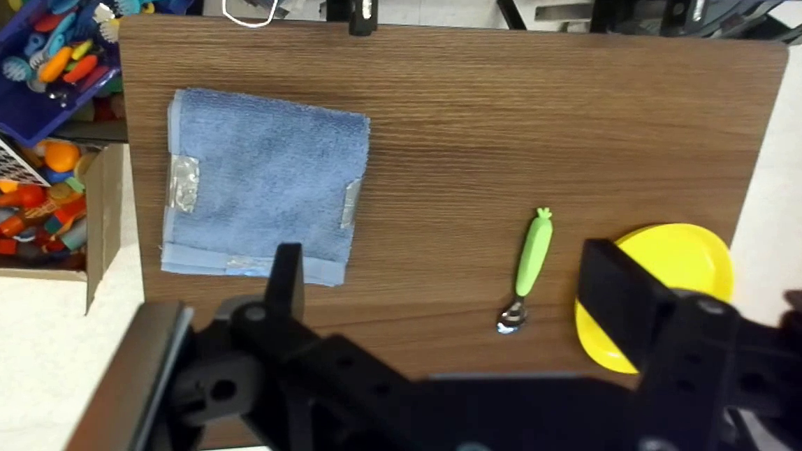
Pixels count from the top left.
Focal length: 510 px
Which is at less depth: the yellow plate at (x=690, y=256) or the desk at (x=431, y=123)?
the desk

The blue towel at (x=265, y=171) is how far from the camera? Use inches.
16.5 inches

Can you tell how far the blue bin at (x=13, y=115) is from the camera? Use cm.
78.4 centimeters

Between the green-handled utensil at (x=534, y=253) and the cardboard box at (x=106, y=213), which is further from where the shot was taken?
the cardboard box

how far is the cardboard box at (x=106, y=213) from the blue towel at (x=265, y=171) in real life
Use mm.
683 millimeters

